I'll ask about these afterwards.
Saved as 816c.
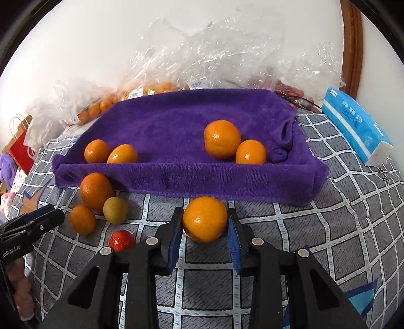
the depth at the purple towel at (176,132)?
0.225 m

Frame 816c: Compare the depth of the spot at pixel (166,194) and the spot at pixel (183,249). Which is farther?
the spot at pixel (166,194)

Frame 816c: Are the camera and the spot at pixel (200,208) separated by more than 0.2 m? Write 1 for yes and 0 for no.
0

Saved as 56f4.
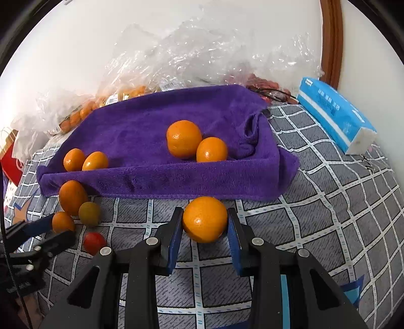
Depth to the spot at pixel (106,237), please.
0.121 m

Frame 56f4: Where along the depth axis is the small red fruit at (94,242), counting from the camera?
0.099 m

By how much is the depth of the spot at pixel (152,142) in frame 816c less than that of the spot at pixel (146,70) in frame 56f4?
0.083 m

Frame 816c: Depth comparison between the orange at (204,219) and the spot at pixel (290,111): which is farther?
the spot at pixel (290,111)

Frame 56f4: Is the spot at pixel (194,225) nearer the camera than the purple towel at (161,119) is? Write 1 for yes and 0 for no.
1

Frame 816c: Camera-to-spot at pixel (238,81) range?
0.272 m

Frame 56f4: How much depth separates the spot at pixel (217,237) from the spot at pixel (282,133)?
0.100 m

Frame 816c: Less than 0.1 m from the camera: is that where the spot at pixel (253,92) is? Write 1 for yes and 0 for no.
0

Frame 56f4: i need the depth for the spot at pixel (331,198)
0.116 m

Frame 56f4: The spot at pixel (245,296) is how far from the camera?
0.082 m

